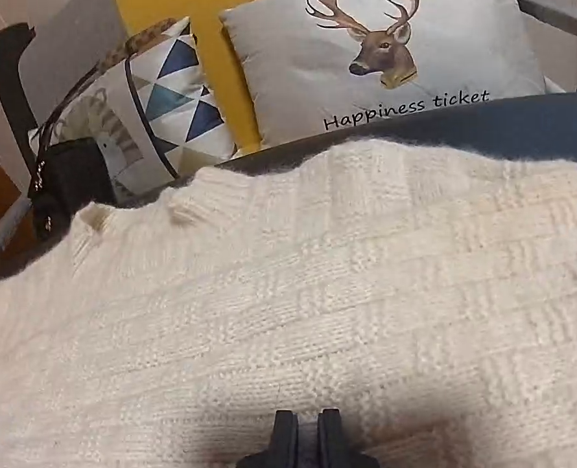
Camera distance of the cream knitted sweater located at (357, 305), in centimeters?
13.2
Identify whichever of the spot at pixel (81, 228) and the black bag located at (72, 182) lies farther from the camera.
black bag located at (72, 182)
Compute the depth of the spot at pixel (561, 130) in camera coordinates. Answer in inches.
7.7
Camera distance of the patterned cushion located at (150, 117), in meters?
0.693
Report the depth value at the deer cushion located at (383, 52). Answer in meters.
0.570
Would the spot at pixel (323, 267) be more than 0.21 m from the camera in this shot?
no
